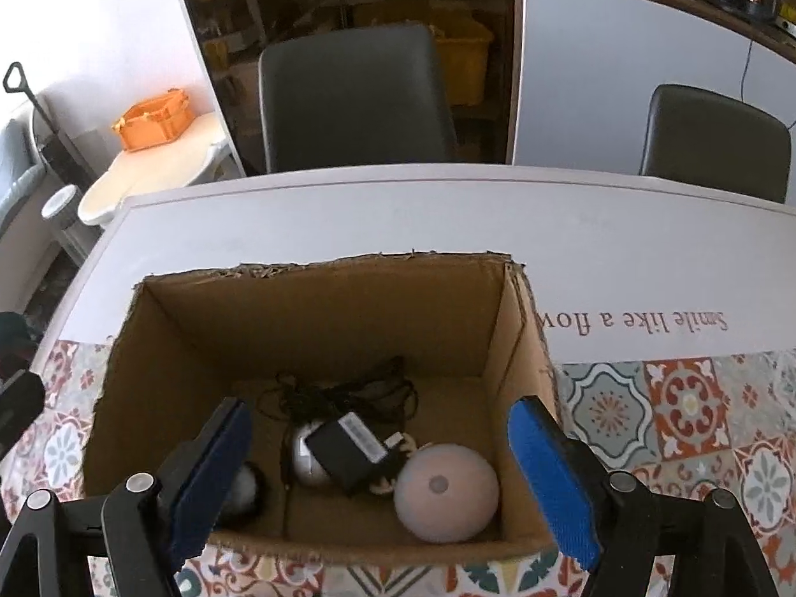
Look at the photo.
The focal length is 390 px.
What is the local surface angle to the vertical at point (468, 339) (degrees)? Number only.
0
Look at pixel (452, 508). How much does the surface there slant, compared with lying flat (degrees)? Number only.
8
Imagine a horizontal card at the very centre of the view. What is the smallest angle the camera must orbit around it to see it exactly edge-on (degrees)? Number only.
53
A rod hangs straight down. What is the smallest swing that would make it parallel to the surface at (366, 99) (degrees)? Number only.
24
